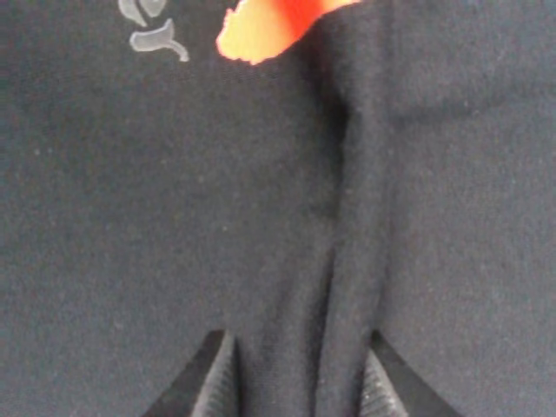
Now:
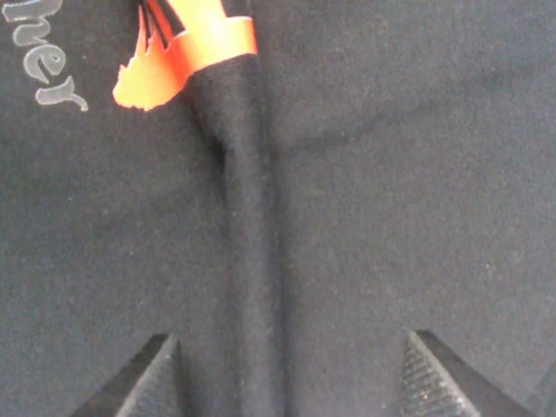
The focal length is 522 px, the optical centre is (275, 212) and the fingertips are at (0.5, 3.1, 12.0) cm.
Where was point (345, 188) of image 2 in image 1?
[459, 169]
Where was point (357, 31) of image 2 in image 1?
out of view
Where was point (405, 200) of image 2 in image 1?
[529, 190]
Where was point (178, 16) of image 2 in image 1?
out of view
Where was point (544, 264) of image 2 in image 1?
out of view
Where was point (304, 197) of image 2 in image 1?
[407, 177]
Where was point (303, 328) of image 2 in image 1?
[387, 327]
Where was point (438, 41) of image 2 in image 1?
out of view
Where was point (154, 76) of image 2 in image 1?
[266, 23]
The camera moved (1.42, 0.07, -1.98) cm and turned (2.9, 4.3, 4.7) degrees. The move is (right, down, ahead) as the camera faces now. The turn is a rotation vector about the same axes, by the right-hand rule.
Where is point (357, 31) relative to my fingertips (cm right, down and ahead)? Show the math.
In image 1: out of view, so can't triangulate
Estimated depth ≈ 12.9 cm
Right of the camera = (x - centre x) * depth / focal length = (357 - 275) * 12.9 / 522 = 2.0 cm
Down from the camera = (y - centre y) * depth / focal length = (31 - 212) * 12.9 / 522 = -4.5 cm
Offset = (right, down, depth) - fingertips = (2.0, -4.5, 12.9) - (0.5, 3.1, 12.0) = (1.5, -7.6, 0.9) cm
Is that point where the fingertips would close? no
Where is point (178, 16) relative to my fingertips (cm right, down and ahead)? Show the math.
In image 1: out of view, so can't triangulate
Estimated depth ≈ 11.3 cm
Right of the camera = (x - centre x) * depth / focal length = (178 - 275) * 11.3 / 522 = -2.1 cm
Down from the camera = (y - centre y) * depth / focal length = (16 - 212) * 11.3 / 522 = -4.2 cm
Offset = (right, down, depth) - fingertips = (-2.1, -4.2, 11.3) - (0.5, 3.1, 12.0) = (-2.6, -7.3, -0.7) cm
Is that point where the fingertips would close? no
